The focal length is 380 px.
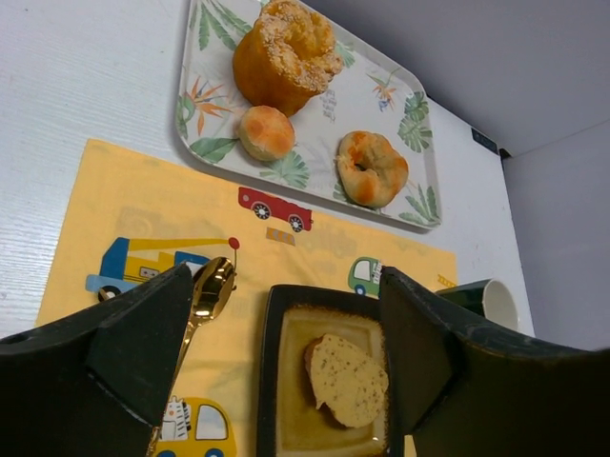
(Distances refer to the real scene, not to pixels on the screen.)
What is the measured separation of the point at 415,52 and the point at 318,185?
369 mm

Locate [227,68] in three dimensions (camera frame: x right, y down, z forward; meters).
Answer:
(-0.085, -0.199, 0.452)

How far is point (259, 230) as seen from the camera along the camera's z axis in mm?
421

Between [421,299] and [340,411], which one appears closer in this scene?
[421,299]

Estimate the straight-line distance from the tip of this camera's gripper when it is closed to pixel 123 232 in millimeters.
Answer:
241

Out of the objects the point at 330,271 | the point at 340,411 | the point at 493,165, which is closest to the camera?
the point at 340,411

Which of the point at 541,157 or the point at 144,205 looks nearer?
the point at 144,205

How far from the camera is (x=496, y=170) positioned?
0.838m

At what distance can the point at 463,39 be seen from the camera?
63.6 cm

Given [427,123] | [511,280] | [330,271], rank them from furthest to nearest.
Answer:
1. [511,280]
2. [427,123]
3. [330,271]

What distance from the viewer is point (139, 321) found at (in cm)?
9.7

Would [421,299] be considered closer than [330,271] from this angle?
Yes

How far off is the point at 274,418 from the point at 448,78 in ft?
2.216

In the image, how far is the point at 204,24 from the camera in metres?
0.449

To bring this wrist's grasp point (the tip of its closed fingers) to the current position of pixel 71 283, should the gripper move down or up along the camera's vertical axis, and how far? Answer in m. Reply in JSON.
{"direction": "down", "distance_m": 0.025}

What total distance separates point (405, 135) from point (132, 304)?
2.028 feet

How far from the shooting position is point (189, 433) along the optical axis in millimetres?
323

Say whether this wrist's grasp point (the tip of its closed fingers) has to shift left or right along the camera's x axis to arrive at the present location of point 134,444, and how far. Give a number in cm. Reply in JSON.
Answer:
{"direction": "left", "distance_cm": 3.7}

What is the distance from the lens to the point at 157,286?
4.49 inches

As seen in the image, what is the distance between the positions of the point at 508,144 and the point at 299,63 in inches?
26.85

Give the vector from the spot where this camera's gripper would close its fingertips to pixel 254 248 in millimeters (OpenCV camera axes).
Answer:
(-42, 2, 261)

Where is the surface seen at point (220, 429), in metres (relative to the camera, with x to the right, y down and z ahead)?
(-0.070, 0.181, 0.339)

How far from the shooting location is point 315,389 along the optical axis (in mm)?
375

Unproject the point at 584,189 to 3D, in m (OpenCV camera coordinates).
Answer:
(0.602, -0.088, 0.776)

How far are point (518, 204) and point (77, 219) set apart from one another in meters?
0.908

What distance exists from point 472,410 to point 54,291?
0.318m

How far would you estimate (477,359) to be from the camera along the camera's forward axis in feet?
0.221
